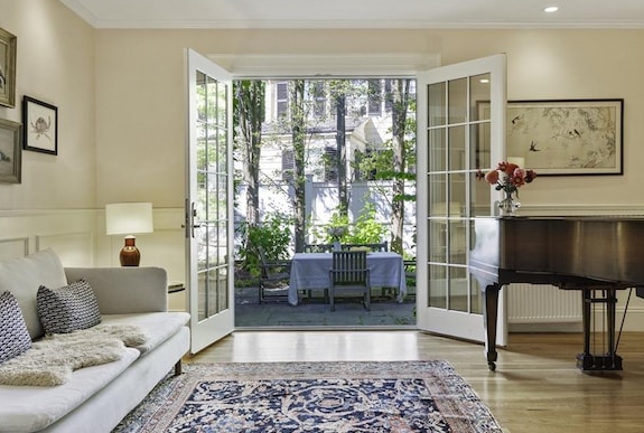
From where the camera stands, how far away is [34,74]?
360 cm

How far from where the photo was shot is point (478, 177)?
3865 mm

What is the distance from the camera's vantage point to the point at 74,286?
3.01m

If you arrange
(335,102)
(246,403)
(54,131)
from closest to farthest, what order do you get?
(246,403), (54,131), (335,102)

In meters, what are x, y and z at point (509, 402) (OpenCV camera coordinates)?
(1.08, 1.07, 3.01)

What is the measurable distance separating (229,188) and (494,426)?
9.72ft

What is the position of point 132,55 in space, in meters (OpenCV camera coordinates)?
(-1.69, -1.44, 4.58)

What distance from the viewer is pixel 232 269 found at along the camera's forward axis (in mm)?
4680

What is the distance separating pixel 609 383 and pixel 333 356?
1.86m

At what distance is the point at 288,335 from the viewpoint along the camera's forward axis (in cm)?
465

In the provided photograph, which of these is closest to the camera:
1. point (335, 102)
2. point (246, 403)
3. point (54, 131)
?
point (246, 403)

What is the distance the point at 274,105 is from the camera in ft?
27.6

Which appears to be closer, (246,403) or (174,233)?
(246,403)

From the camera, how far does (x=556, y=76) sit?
466 centimetres

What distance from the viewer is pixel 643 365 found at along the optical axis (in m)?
3.74

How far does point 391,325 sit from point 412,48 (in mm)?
2746

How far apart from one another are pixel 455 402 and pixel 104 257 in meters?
3.17

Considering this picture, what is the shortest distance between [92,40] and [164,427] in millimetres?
3456

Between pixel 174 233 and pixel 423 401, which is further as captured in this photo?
pixel 174 233

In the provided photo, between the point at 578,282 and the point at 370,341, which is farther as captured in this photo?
the point at 370,341

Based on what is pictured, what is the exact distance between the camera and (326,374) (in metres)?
3.50

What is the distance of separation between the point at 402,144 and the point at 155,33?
4632 millimetres

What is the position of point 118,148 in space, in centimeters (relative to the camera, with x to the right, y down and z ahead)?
(-182, -61, 458)
